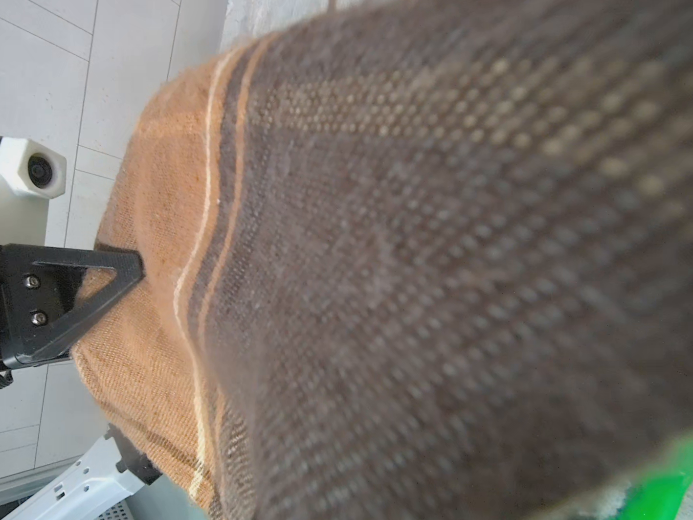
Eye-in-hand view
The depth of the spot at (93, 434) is 64.9 centimeters.
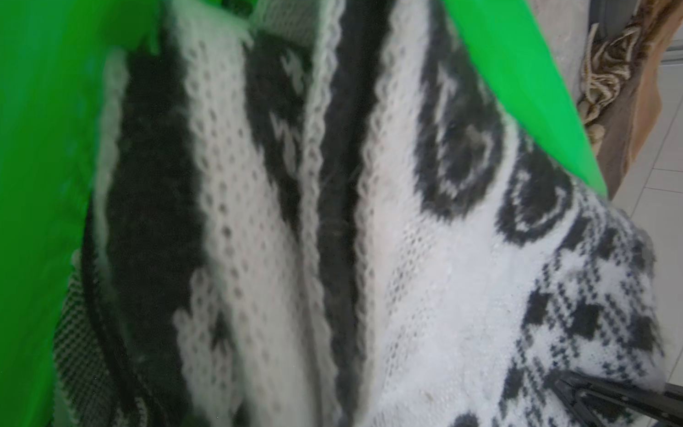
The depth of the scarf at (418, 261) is 9.3 centimeters.
